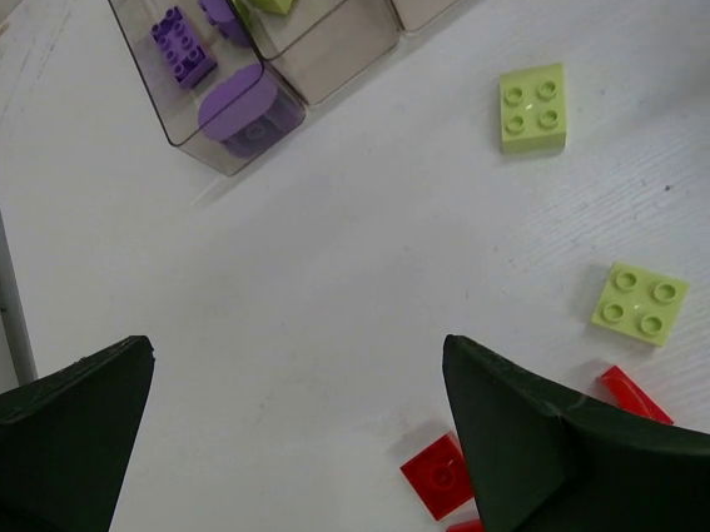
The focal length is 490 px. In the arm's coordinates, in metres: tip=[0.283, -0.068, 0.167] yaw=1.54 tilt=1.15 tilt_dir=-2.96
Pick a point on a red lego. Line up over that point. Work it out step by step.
Red lego: pixel (436, 472)
Where the gripper would land: (416, 368)
Offset right in the picture ≈ 0.012 m
Offset up in the picture ≈ -0.055 m
Picture right, in the arm's axes = (cos(yaw), sin(yaw)) = (cos(1.54), sin(1.54)) = (0.031, 1.000)
Picture up, in the arm's axes = (-sin(yaw), cos(yaw)) = (-1.000, 0.031)
Move = offset right × picture right + offset up × picture up = 0.012 × (0.031, 1.000) + (-0.055) × (-1.000, 0.031) = (0.055, 0.010) m
Goal = tip + move = (0.283, -0.068) + (0.055, 0.010) = (0.338, -0.058) m
Length of the move = √(0.055² + 0.010²) = 0.056 m
Lined up before the move (within 0.02 m)? 0.056 ≥ 0.02, so no
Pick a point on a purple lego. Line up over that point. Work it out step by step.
Purple lego: pixel (174, 35)
Where the gripper would land: (416, 368)
Offset right in the picture ≈ -0.163 m
Offset up in the picture ≈ 0.255 m
Picture right, in the arm's axes = (cos(yaw), sin(yaw)) = (cos(1.54), sin(1.54)) = (0.031, 1.000)
Picture up, in the arm's axes = (-sin(yaw), cos(yaw)) = (-1.000, 0.031)
Move = offset right × picture right + offset up × picture up = -0.163 × (0.031, 1.000) + 0.255 × (-1.000, 0.031) = (-0.260, -0.155) m
Goal = tip + move = (0.283, -0.068) + (-0.260, -0.155) = (0.023, -0.223) m
Length of the move = √((-0.260)² + (-0.155)²) = 0.303 m
Lined up before the move (within 0.02 m)? 0.303 ≥ 0.02, so no
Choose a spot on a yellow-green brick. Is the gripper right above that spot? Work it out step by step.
Yellow-green brick: pixel (532, 92)
Where the gripper would land: (416, 368)
Offset right in the picture ≈ 0.077 m
Offset up in the picture ≈ 0.142 m
Picture right, in the arm's axes = (cos(yaw), sin(yaw)) = (cos(1.54), sin(1.54)) = (0.031, 1.000)
Picture up, in the arm's axes = (-sin(yaw), cos(yaw)) = (-1.000, 0.031)
Move = offset right × picture right + offset up × picture up = 0.077 × (0.031, 1.000) + 0.142 × (-1.000, 0.031) = (-0.140, 0.081) m
Goal = tip + move = (0.283, -0.068) + (-0.140, 0.081) = (0.143, 0.013) m
Length of the move = √((-0.140)² + 0.081²) = 0.162 m
Lined up (within 0.02 m)? 0.162 ≥ 0.02, so no
